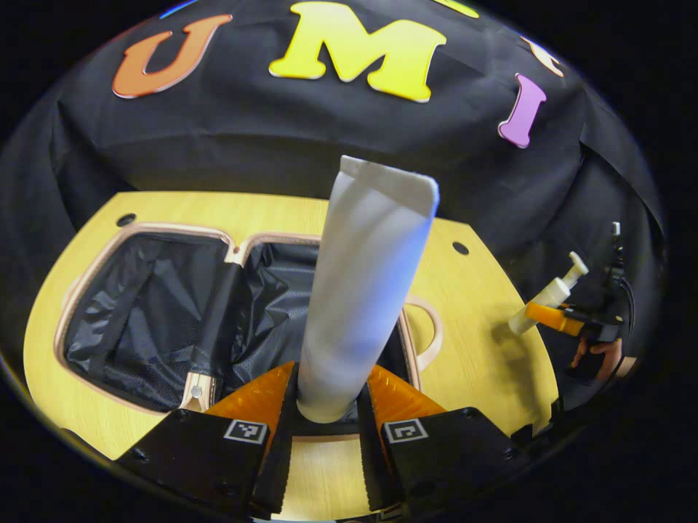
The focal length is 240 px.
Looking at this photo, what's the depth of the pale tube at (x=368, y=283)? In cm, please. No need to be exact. 7 cm
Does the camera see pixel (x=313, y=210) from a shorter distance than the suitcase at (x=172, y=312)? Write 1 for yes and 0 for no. 0
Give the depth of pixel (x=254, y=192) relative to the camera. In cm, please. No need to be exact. 49 cm
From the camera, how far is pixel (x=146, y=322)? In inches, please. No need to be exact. 7 in
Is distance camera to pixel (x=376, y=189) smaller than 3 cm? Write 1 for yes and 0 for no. 0
